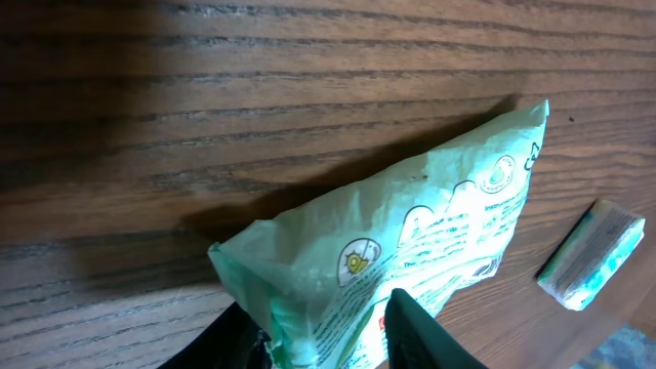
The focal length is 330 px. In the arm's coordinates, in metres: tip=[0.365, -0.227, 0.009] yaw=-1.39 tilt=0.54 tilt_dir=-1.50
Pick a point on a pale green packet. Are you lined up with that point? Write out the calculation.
Pale green packet: at (408, 230)
Going straight down, the gripper lands at: (325, 303)
Offset right in the image ≈ 0.022 m
Offset up in the image ≈ 0.021 m
Image right, in the arm's axes = (cos(yaw), sin(yaw)) = (cos(-1.39), sin(-1.39)) = (0.180, -0.984)
Image up, in the arm's axes = (-sin(yaw), cos(yaw)) = (0.984, 0.180)
Move = offset right × image right + offset up × image up = 0.022 × (0.180, -0.984) + 0.021 × (0.984, 0.180) = (0.025, -0.018) m
Goal = tip + move = (0.365, -0.227) + (0.025, -0.018) = (0.390, -0.245) m
Distance to move = √(0.025² + (-0.018)²) = 0.031 m
Lined up (within 0.02 m)? 0.031 ≥ 0.02, so no
